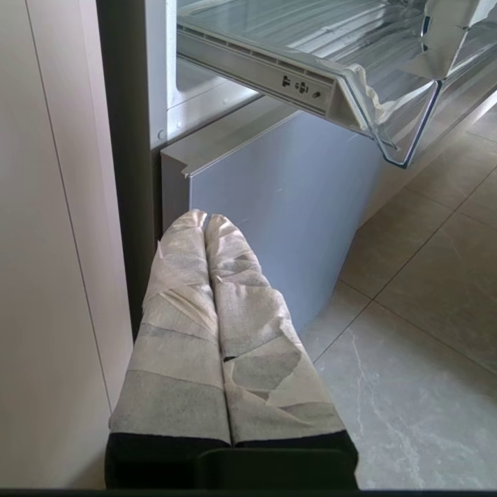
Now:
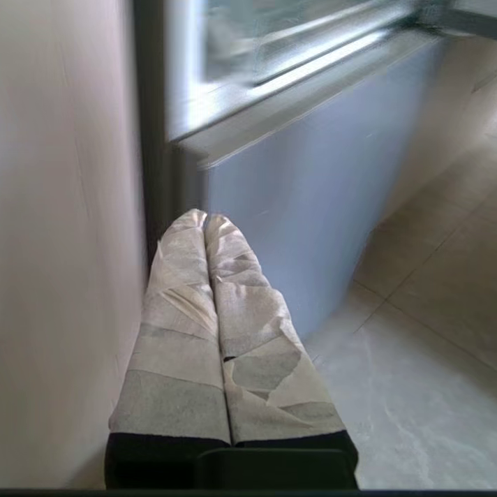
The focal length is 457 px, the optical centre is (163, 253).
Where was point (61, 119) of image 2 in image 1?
[38, 129]
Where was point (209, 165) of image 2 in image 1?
[195, 170]
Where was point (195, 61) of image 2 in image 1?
[175, 67]
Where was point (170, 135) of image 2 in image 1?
[154, 142]
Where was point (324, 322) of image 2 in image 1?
[312, 323]
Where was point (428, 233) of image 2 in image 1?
[413, 231]
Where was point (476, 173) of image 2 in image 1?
[457, 170]
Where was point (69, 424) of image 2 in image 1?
[57, 436]
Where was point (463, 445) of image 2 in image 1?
[452, 442]
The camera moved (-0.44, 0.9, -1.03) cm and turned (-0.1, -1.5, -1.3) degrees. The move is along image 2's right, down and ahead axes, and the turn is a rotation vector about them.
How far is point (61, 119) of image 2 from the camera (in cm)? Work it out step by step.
Match in image 1: (38, 129)
Lens distortion: small
With the camera's turn undone = (38, 129) rotated by (0.1, 1.5, 1.3) degrees = (54, 126)
Parallax in x = 54 - 61 = -7 px, too small to triangulate
Depth by eye ≈ 43.8 cm
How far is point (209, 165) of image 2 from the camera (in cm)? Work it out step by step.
Match in image 1: (195, 170)
Lens distortion: small
With the camera's turn undone = (195, 170) rotated by (0.1, 1.5, 1.3) degrees = (209, 170)
Parallax in y = 170 - 165 = 5 px, too small to triangulate
Depth by eye ≈ 50.5 cm
